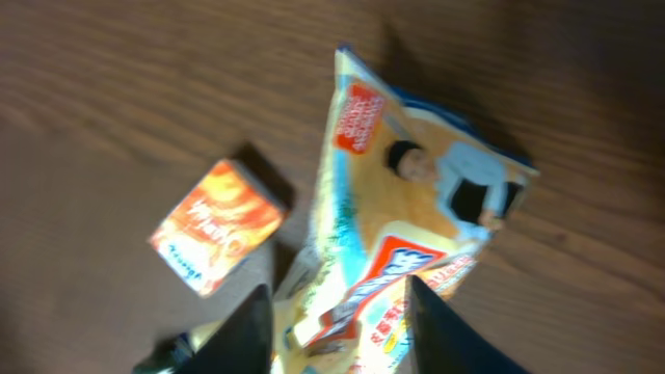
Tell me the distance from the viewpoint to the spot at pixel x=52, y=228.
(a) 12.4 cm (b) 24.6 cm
b
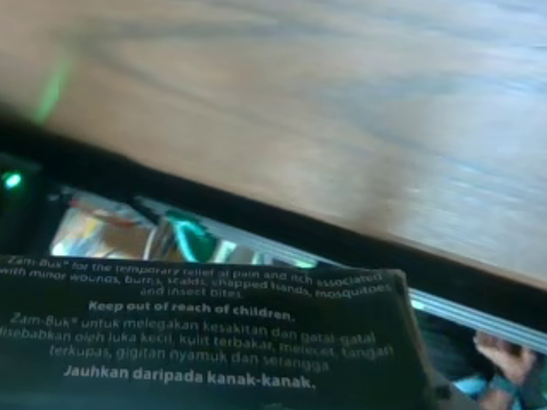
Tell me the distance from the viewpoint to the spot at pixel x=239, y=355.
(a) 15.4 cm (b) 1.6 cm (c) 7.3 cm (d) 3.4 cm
c
